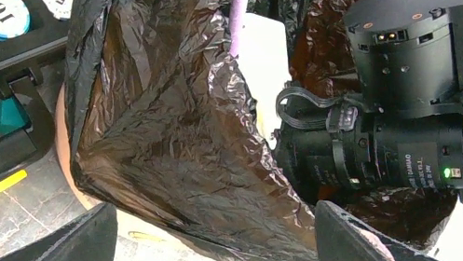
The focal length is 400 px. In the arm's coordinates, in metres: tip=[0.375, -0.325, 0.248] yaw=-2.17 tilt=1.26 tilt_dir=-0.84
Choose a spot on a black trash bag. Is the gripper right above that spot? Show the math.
Black trash bag: pixel (172, 158)
Where the gripper would land: (44, 251)
Error right in the picture ≈ -0.004 m
Error up in the picture ≈ 0.027 m
Picture right, in the arm's axes = (cos(yaw), sin(yaw)) = (cos(-2.17), sin(-2.17)) = (-0.564, -0.826)
Picture up, in the arm's axes = (-sin(yaw), cos(yaw)) = (0.826, -0.564)
Move = error right × picture right + error up × picture up = -0.004 × (-0.564, -0.826) + 0.027 × (0.826, -0.564) = (0.025, -0.012) m
Target = tip + move = (0.375, -0.325) + (0.025, -0.012) = (0.400, -0.337) m
Distance to move = √(0.025² + (-0.012)²) = 0.028 m
Lined up (within 0.02 m)? 0.028 ≥ 0.02, so no
